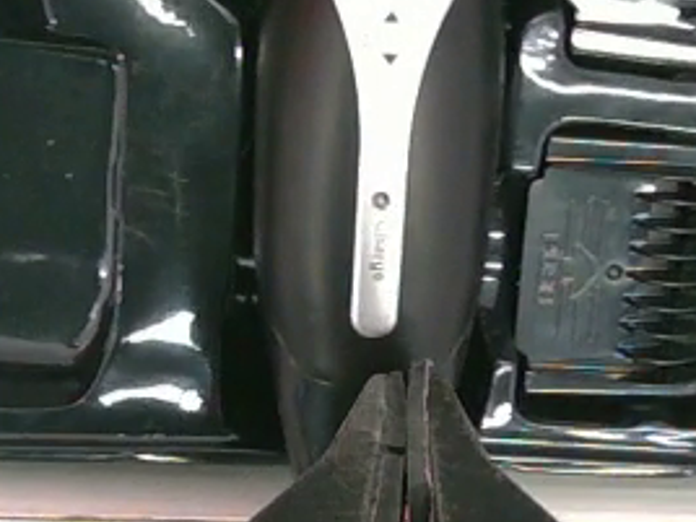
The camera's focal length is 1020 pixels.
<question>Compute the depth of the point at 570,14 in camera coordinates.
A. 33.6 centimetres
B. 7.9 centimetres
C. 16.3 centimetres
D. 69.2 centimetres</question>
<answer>C</answer>
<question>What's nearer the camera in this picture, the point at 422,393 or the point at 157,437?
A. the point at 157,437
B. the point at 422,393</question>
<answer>B</answer>
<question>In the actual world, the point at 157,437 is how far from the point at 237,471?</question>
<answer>1.5 centimetres</answer>
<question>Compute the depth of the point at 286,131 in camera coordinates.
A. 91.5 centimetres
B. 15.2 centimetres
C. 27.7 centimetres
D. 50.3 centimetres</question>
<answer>B</answer>
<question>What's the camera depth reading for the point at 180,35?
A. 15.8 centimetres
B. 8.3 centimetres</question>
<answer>A</answer>
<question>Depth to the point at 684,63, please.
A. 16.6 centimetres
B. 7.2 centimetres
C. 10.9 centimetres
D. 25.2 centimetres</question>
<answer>A</answer>
